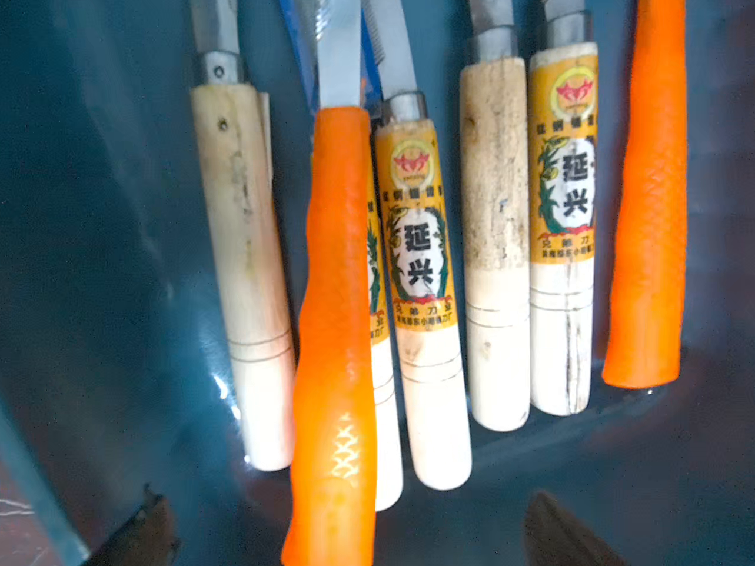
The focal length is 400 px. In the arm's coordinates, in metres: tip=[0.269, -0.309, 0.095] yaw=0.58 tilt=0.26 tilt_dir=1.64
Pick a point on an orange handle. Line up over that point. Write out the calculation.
Orange handle: at (649, 273)
Where the gripper would land: (336, 428)
Gap right in the picture: about 0.128 m
Gap up in the picture: about 0.038 m
Picture right, in the arm's axes = (cos(yaw), sin(yaw)) = (cos(0.58), sin(0.58)) = (0.836, 0.548)
Picture up, in the arm's axes = (-sin(yaw), cos(yaw)) = (-0.548, 0.836)
Move = gap right * picture right + gap up * picture up = 0.128 * (0.836, 0.548) + 0.038 * (-0.548, 0.836) = (0.086, 0.102) m
New position = tip + move = (0.269, -0.309) + (0.086, 0.102) = (0.355, -0.207) m
Distance to move = sqrt(0.086^2 + 0.102^2) = 0.133 m
Lined up before moving (within 0.02 m)? 0.133 >= 0.02, so no
